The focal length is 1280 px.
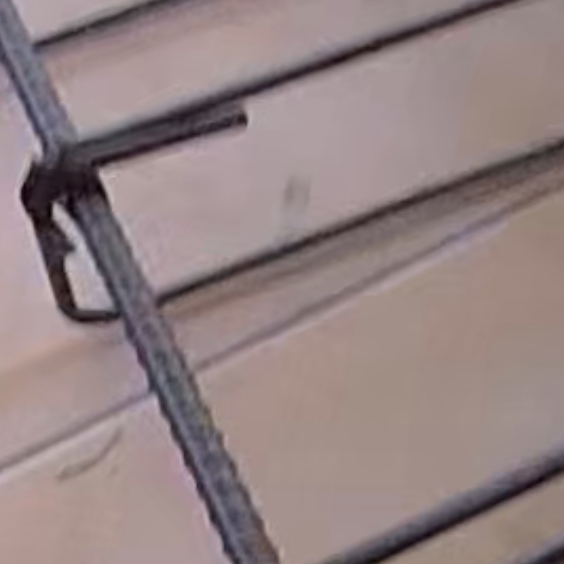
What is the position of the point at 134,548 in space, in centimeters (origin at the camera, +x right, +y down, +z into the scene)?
(-4.7, 8.5, 41.3)

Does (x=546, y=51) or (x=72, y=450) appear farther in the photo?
(x=546, y=51)

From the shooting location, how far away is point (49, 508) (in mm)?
426

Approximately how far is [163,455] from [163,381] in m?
0.09

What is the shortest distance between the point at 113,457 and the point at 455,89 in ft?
0.79

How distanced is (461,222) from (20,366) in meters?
0.17

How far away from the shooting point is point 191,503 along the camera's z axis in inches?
16.42

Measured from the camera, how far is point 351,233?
0.47 m

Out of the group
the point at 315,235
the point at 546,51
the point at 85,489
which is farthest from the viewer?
the point at 546,51

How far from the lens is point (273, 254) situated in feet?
1.54

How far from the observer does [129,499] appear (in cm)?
42.1

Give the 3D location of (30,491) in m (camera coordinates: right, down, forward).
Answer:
(-0.084, 0.069, 0.430)

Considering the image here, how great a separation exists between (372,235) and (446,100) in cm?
12.2

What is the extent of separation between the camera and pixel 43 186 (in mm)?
384

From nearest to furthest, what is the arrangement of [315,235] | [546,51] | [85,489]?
[85,489]
[315,235]
[546,51]

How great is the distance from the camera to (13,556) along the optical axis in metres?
0.42

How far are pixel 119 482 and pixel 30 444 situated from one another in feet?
0.12

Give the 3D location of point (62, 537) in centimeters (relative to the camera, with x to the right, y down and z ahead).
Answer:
(-7.1, 8.3, 42.0)

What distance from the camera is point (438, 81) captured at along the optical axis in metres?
0.57

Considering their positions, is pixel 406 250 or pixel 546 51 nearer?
pixel 406 250

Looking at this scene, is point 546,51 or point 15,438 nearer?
point 15,438

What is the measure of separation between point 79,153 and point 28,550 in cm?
13.3

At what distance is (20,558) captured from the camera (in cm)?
41.8
